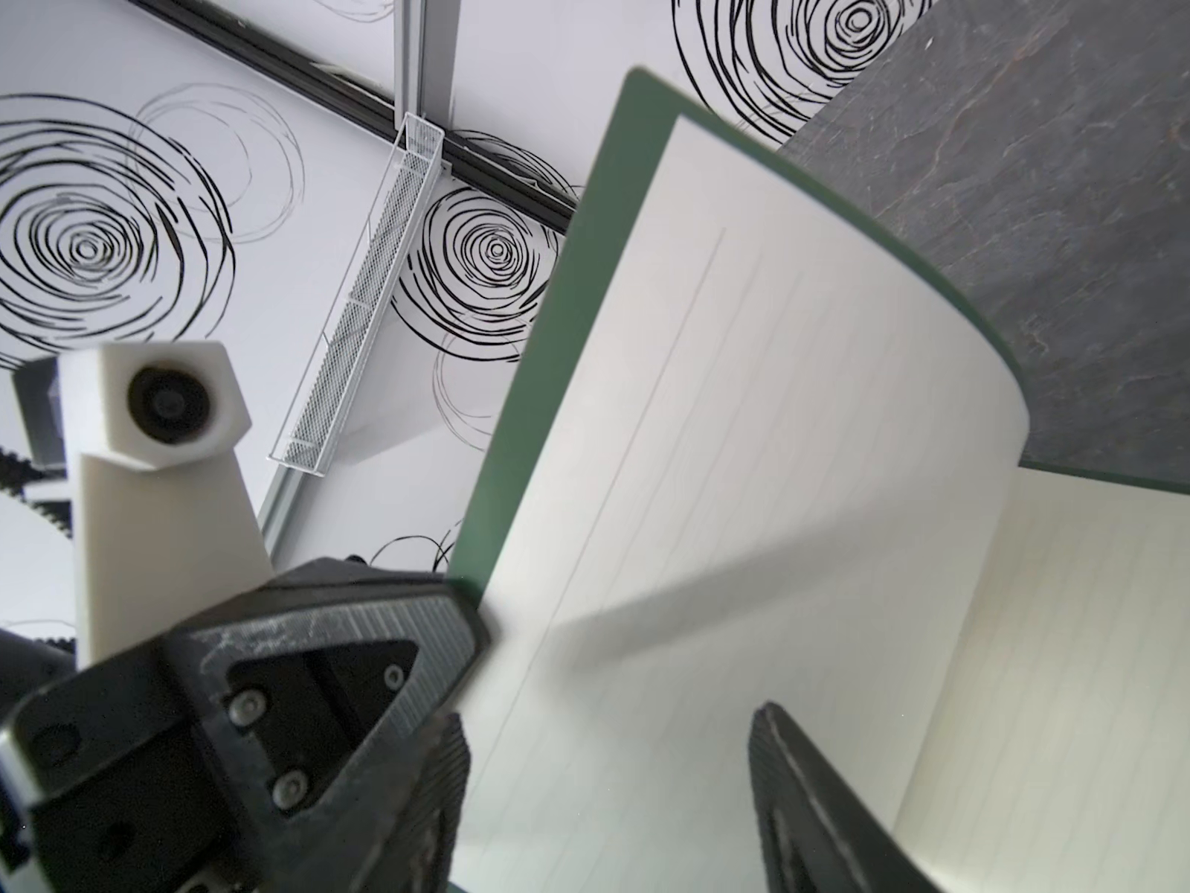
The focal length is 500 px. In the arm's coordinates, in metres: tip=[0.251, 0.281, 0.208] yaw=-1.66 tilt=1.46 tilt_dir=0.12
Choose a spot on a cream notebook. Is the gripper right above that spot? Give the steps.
Cream notebook: at (763, 519)
Going straight down, the gripper lands at: (1157, 875)
Error right in the picture ≈ 0.031 m (measured parallel to the ground, though from here the point appears left of the landing spot)
Error up in the picture ≈ 0.036 m
Picture right, in the arm's axes = (cos(yaw), sin(yaw)) = (cos(-1.66), sin(-1.66)) = (-0.089, -0.996)
Picture up, in the arm's axes = (-sin(yaw), cos(yaw)) = (0.996, -0.089)
Move = error right × picture right + error up × picture up = 0.031 × (-0.089, -0.996) + 0.036 × (0.996, -0.089) = (0.033, -0.034) m
Target = tip + move = (0.251, 0.281) + (0.033, -0.034) = (0.284, 0.247) m
Distance to move = √(0.033² + (-0.034)²) = 0.047 m
Lined up (within 0.02 m)? 0.047 ≥ 0.02, so no
